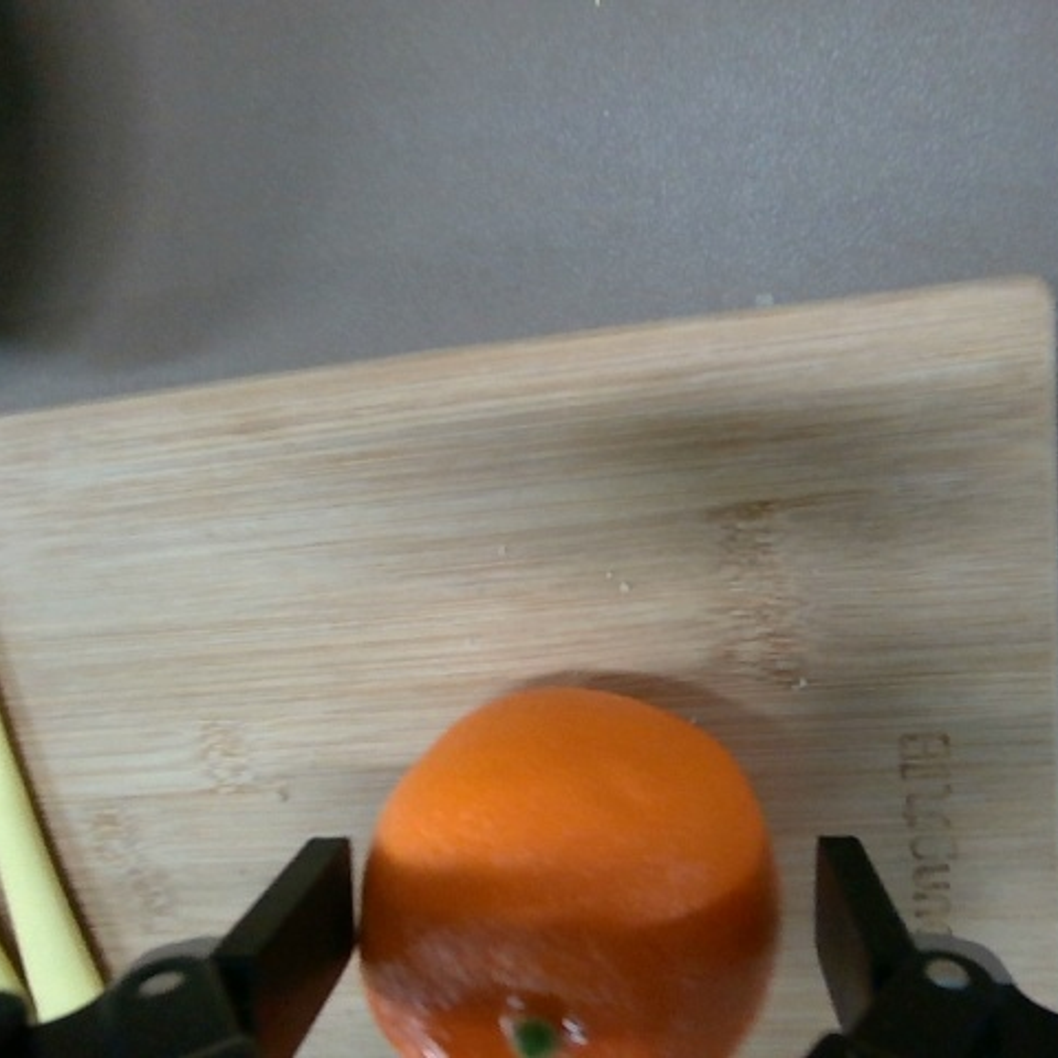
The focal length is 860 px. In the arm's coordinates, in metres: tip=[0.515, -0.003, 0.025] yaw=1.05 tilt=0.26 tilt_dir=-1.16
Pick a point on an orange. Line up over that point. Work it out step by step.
Orange: pixel (571, 893)
Where the gripper would land: (585, 861)
Error right in the image ≈ 0.006 m
Error up in the image ≈ 0.020 m (measured parallel to the ground, though from here the point appears below the landing spot)
Image right, in the arm's axes = (cos(yaw), sin(yaw)) = (cos(1.05), sin(1.05)) = (0.498, 0.867)
Image up, in the arm's axes = (-sin(yaw), cos(yaw)) = (-0.867, 0.498)
Move = error right × image right + error up × image up = 0.006 × (0.498, 0.867) + 0.020 × (-0.867, 0.498) = (-0.014, 0.015) m
Goal = tip + move = (0.515, -0.003) + (-0.014, 0.015) = (0.501, 0.012) m
Distance to move = √((-0.014)² + 0.015²) = 0.021 m
Lined up to begin with (within 0.02 m)? 0.021 ≥ 0.02, so no
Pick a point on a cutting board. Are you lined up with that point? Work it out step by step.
Cutting board: pixel (772, 523)
Where the gripper would land: (585, 861)
Error right in the image ≈ 0.034 m
Error up in the image ≈ 0.063 m
Image right, in the arm's axes = (cos(yaw), sin(yaw)) = (cos(1.05), sin(1.05)) = (0.498, 0.867)
Image up, in the arm's axes = (-sin(yaw), cos(yaw)) = (-0.867, 0.498)
Move = error right × image right + error up × image up = 0.034 × (0.498, 0.867) + 0.063 × (-0.867, 0.498) = (-0.038, 0.061) m
Goal = tip + move = (0.515, -0.003) + (-0.038, 0.061) = (0.477, 0.058) m
Distance to move = √((-0.038)² + 0.061²) = 0.072 m
Lined up (within 0.02 m)? 0.072 ≥ 0.02, so no
